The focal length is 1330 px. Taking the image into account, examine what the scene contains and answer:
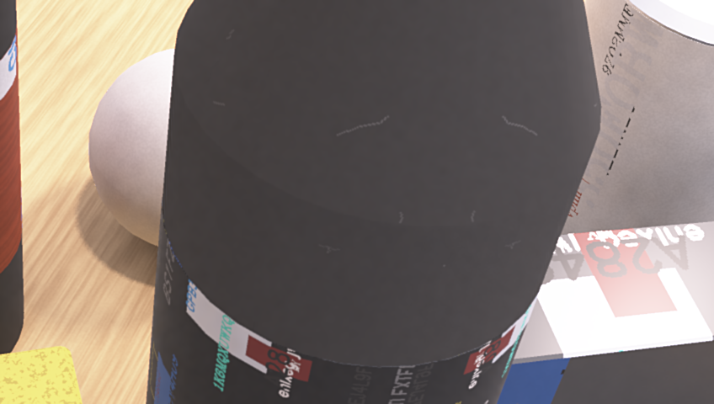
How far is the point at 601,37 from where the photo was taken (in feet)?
1.386

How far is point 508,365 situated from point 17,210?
17.1 centimetres

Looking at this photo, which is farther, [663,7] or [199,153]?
[663,7]

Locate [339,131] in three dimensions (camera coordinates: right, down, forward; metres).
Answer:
(-0.003, -0.011, 0.203)

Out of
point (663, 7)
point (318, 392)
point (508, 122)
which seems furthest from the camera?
point (663, 7)

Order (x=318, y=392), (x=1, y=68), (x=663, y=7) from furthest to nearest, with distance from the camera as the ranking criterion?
(x=663, y=7) → (x=1, y=68) → (x=318, y=392)

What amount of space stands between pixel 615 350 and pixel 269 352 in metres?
0.110

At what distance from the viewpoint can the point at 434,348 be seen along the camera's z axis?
0.763 ft

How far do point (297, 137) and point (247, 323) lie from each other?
4.3 cm

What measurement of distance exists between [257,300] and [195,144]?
29 mm

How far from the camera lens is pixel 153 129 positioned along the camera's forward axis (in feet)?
1.323

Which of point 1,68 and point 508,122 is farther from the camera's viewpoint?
point 1,68

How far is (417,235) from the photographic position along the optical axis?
209 millimetres

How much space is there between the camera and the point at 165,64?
415 millimetres

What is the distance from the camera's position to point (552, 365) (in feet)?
1.017

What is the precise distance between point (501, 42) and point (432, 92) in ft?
0.042

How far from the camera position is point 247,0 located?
20.8 centimetres

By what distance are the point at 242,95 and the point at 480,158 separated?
0.127ft

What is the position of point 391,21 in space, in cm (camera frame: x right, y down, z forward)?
(0.5, -2.7, 19.6)

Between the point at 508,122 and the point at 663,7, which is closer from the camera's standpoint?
the point at 508,122

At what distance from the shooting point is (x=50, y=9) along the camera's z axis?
52.9 centimetres

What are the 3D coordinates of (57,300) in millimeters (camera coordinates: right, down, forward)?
(-96, 32, 425)

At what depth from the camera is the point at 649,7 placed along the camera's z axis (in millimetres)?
403
